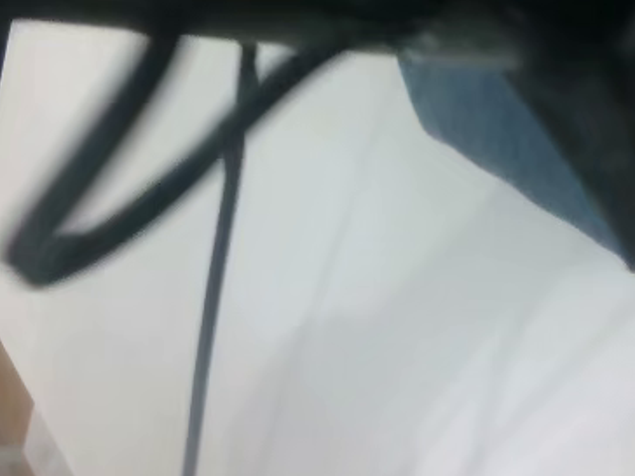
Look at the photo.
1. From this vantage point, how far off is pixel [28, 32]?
About 74.1 centimetres.
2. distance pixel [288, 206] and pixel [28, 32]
Roughly 34.4 centimetres in a straight line.
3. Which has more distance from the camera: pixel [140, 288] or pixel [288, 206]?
The more distant is pixel [140, 288].
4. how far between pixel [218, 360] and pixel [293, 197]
Just about 10.0 centimetres.
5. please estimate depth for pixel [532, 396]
Looks like 35.6 centimetres.
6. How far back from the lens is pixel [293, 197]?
I'd estimate 47.9 centimetres.
